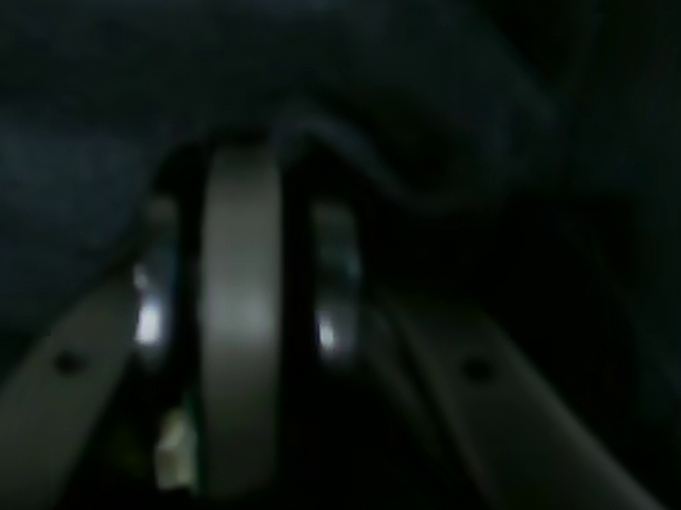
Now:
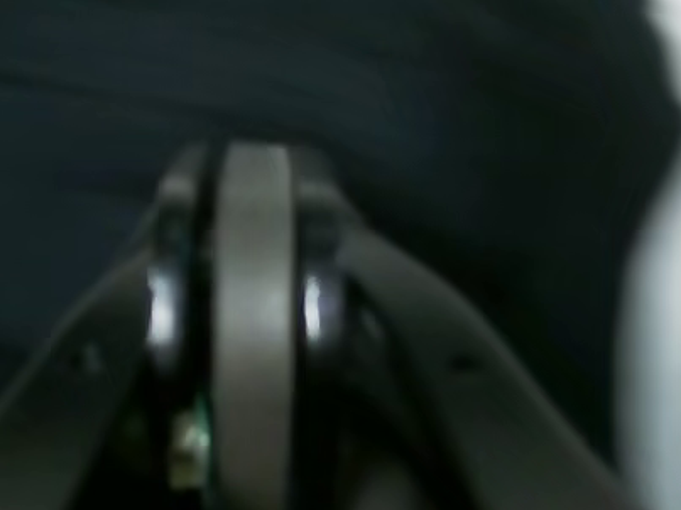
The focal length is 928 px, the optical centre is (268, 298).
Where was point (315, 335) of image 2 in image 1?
moved
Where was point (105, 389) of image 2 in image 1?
on the gripper
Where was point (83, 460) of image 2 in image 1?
on the gripper
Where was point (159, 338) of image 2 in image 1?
on the gripper
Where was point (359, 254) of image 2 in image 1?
on the gripper
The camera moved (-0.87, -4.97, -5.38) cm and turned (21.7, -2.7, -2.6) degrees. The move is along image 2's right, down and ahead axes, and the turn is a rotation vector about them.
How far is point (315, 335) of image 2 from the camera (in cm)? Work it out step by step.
In image 1: it moved, so can't triangulate
Depth by eye: about 9.6 cm
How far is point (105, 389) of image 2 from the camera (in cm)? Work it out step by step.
In image 1: it moves with the camera, so can't triangulate
Depth by eye: about 8.4 cm
